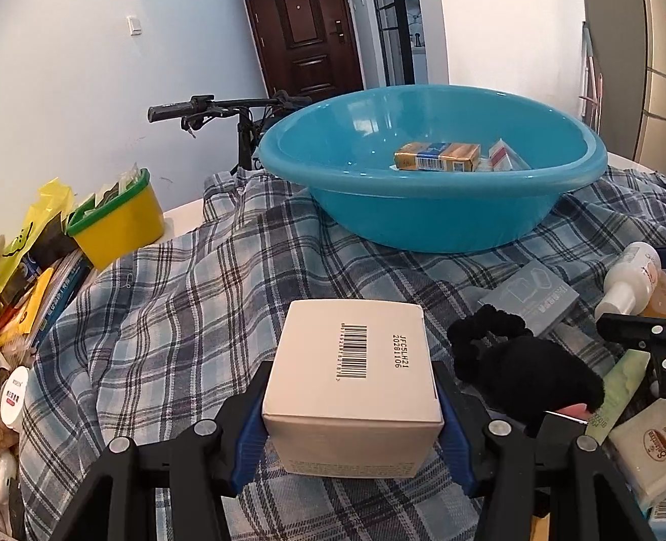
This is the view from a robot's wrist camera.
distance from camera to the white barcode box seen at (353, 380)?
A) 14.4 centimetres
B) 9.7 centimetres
B
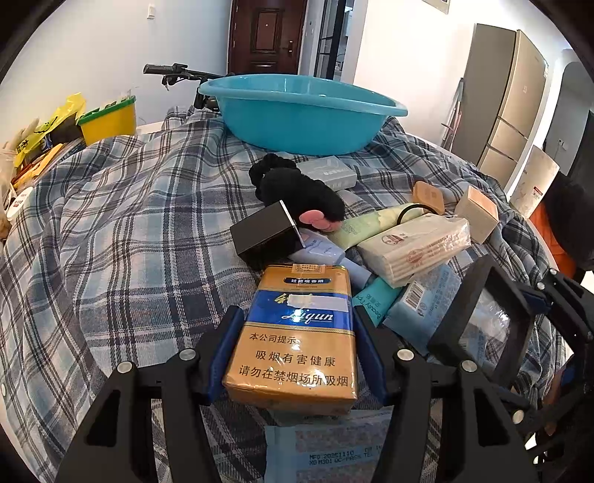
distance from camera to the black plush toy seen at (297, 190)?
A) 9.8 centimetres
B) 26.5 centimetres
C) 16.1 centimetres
C
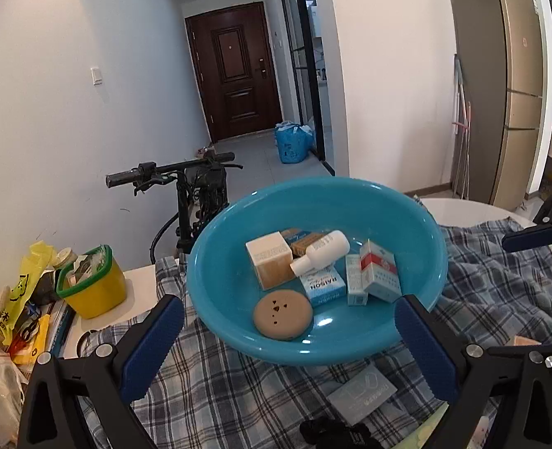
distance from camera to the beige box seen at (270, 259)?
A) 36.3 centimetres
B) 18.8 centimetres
A
